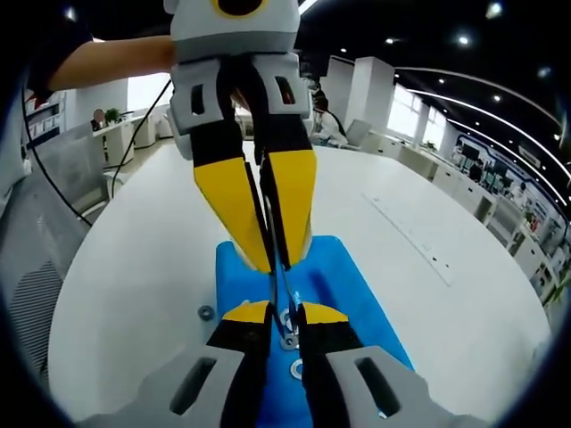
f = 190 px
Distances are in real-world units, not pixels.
The segment joining pixel (209, 260) and pixel (166, 290) has a length of 65 mm.
The vector from pixel (349, 275) to pixel (164, 325) has a length of 185 mm.
Measured in 3D, the distance from pixel (356, 212) to pixel (269, 80) is 311 mm.
The scene depth at pixel (407, 102) is 3796 mm.
